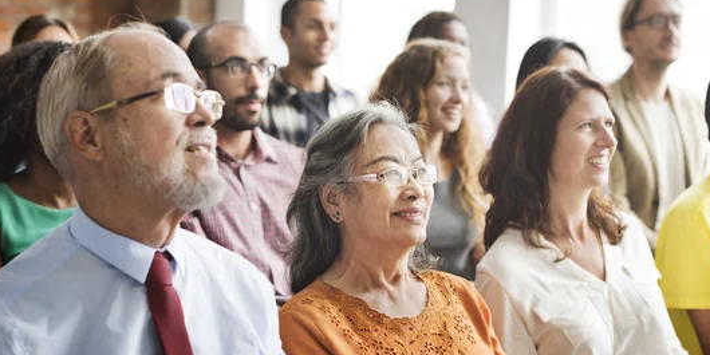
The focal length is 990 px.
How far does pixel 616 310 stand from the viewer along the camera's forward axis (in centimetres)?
228

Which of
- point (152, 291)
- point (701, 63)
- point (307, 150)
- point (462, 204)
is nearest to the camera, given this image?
point (152, 291)

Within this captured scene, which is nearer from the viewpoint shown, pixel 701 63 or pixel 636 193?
pixel 636 193

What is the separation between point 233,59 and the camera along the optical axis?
3.11 meters

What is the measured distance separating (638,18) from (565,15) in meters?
0.95

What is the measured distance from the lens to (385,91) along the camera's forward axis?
10.4 ft

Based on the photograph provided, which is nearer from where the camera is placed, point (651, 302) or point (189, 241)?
point (189, 241)

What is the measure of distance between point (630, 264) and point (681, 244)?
0.72 feet

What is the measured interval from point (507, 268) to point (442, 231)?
0.71m

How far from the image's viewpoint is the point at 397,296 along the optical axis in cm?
199

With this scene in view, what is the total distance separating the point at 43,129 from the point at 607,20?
3.20 meters

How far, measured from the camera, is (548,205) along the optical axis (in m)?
2.39

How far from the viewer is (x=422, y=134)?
298cm

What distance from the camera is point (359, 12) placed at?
5.84m

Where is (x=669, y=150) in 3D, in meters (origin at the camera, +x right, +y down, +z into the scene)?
(1.11, -0.09, 3.47)

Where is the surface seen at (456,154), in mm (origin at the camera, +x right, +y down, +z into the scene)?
(323, -73, 3161)

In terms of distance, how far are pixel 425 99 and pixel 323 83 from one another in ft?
3.17

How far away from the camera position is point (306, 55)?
4.02 metres

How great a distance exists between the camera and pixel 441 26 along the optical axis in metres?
3.90

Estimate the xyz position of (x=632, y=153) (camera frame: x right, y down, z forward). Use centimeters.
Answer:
(95, -8, 337)

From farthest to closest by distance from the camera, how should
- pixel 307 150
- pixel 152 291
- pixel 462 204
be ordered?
pixel 462 204
pixel 307 150
pixel 152 291

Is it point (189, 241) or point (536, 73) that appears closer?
point (189, 241)

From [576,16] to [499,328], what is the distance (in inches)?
103
